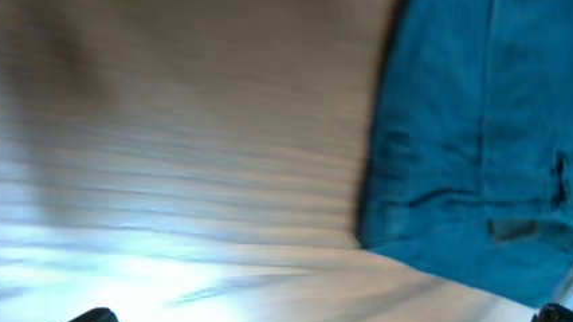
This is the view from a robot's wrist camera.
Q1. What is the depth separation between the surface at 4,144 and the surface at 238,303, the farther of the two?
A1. Around 4.0 cm, I think.

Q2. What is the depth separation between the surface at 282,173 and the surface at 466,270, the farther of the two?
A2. Around 4.7 cm, I think.

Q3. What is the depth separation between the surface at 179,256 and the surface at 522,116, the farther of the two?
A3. Around 4.6 cm, I think.

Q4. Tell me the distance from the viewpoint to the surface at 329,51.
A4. 18.5 cm or so.

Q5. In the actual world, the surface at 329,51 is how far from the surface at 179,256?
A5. Roughly 10.5 cm.

